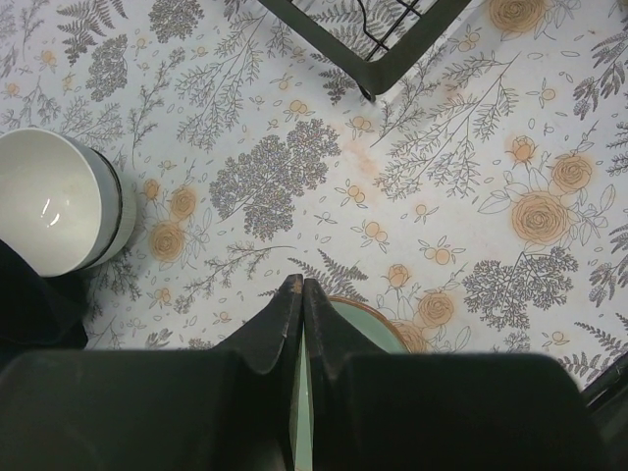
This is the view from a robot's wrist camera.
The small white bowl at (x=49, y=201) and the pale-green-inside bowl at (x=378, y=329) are 31 cm apart.
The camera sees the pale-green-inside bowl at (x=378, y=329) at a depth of 25 cm.
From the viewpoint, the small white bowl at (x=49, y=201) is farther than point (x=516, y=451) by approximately 32 cm.
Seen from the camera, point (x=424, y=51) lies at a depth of 30 cm.
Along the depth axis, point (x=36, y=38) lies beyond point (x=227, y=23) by 6 cm.
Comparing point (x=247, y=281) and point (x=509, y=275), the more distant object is point (x=247, y=281).
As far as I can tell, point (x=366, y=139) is 33 cm from the camera.
